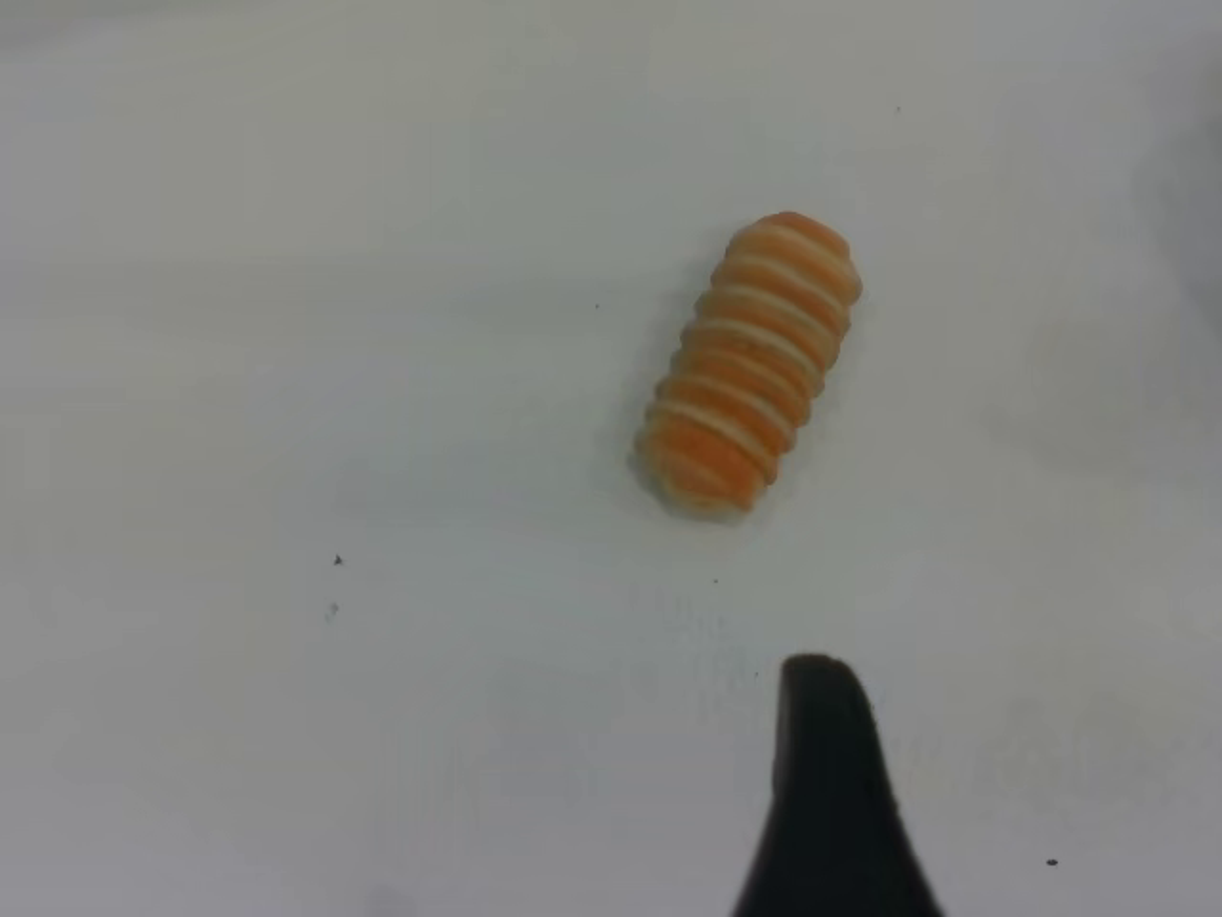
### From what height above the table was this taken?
451 mm.

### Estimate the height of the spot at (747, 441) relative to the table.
37 mm.

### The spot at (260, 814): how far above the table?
0 mm.

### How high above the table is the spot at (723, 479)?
31 mm.

